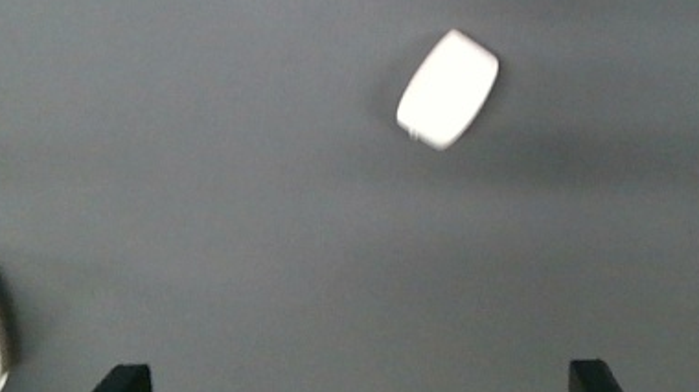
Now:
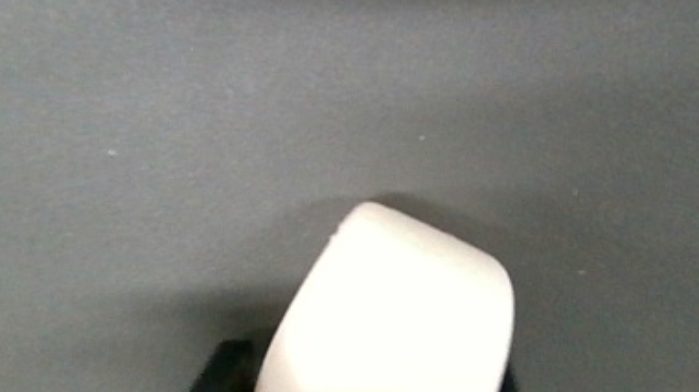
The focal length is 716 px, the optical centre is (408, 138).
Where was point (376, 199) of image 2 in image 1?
[458, 32]
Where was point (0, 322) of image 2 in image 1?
[316, 70]
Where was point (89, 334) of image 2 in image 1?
[347, 78]
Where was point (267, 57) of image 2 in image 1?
out of view
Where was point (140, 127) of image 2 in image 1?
out of view
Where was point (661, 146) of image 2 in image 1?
[553, 20]
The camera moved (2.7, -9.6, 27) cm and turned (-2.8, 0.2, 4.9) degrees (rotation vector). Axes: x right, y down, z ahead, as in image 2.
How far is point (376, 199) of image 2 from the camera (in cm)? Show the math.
Same point in image 1: (458, 32)
Lens distortion: small
Without the rotation = (458, 32) rotated by (2.8, -0.2, -4.9) degrees = (445, -8)
Shift in y = -8 − 199 = -207 px
Pixels from centre = -8 − 138 = -146 px
Depth = (focal length × move down − pixels from centre × move ahead) ÷ shift = (716 × (-9.6) − (-146) × 27) ÷ (-207) = (-6873.6 − (-3942)) ÷ (-207) = -2931.6 ÷ (-207) = 14.2 cm
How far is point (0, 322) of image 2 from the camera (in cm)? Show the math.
Same point in image 1: (316, 70)
Lens distortion: small
Without the rotation = (316, 70) rotated by (2.8, -0.2, -4.9) degrees = (306, 43)
Shift in x = 306 − 0 = 306 px
Pixels from centre = 306 − 408 = -102 px
Depth = (focal length × move right − pixels from centre × move ahead) ÷ shift = (716 × 2.7 − (-102) × 27) ÷ 306 = (1933.2 − (-2754)) ÷ 306 = 4687.2 ÷ 306 = 15.3 cm
